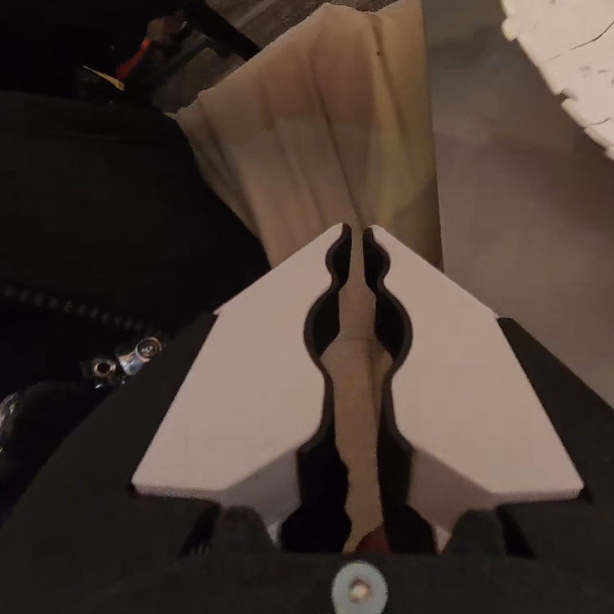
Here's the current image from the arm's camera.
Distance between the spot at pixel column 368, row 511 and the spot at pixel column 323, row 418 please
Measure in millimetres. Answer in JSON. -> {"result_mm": 179}
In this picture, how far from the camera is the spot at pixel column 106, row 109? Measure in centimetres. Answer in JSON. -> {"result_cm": 24.3}
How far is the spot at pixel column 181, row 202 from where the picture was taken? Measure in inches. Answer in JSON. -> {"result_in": 9.6}
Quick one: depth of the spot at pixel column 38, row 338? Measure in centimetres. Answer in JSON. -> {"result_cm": 15.8}
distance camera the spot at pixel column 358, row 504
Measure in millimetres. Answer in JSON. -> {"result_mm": 233}
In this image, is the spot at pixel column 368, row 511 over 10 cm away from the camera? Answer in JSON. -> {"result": true}
